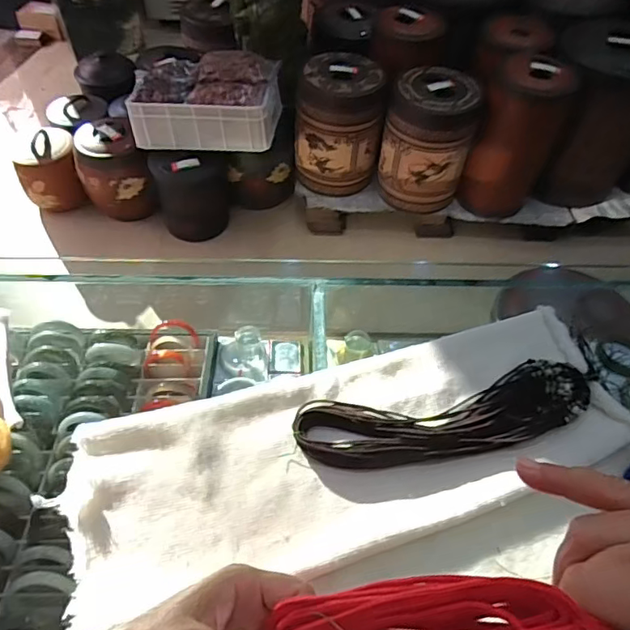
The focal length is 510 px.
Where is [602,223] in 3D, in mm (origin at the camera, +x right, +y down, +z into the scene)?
(1093, -349, 1946)

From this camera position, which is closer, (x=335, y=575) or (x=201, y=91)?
(x=335, y=575)

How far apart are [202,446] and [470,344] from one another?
327mm

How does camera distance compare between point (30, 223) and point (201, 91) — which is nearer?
point (201, 91)

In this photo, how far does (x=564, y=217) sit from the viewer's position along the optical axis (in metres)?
1.92

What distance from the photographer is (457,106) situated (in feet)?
5.14

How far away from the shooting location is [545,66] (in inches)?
58.99

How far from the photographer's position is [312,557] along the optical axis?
466 millimetres

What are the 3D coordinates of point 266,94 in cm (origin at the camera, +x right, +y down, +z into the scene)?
(-15.3, -69.1, 160.6)

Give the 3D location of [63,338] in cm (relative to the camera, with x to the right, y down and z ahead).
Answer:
(-35.3, 3.2, 72.0)

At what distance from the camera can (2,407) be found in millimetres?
556

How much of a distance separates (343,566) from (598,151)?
1.76m

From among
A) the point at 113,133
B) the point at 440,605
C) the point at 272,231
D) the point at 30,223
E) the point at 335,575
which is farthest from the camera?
the point at 30,223

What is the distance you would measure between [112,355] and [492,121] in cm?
147.2

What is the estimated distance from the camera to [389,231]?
1.98m

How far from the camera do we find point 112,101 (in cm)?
198.1

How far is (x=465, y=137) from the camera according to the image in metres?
1.58

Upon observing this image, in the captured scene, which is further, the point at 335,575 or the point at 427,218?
the point at 427,218

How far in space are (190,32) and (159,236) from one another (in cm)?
93.6

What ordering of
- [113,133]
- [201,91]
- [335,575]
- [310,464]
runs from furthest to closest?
[113,133] > [201,91] > [310,464] > [335,575]

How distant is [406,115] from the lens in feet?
5.28

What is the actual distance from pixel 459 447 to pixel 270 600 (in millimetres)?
285

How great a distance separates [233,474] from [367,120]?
4.645 ft
